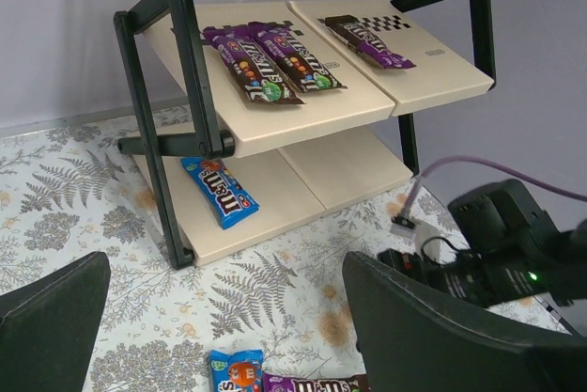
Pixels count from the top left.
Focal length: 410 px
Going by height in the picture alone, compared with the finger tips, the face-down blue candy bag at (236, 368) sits lower.
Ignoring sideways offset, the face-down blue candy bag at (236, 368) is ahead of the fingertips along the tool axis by 7 centimeters.
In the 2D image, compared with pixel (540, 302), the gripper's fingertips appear higher.
